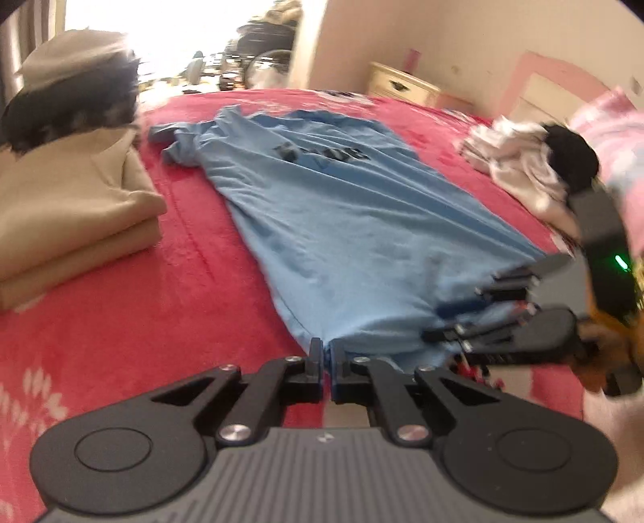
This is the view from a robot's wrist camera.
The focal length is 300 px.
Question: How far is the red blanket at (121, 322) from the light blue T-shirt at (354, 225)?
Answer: 26.4 centimeters

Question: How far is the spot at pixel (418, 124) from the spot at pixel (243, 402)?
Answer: 90.2 centimeters

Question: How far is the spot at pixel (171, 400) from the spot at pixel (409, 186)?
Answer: 41.6 centimeters

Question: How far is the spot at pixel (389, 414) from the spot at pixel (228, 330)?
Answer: 18.7 centimeters

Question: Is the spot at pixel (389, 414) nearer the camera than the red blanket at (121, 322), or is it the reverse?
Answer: the spot at pixel (389, 414)

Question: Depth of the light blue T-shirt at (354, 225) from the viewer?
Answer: 34.6 centimeters

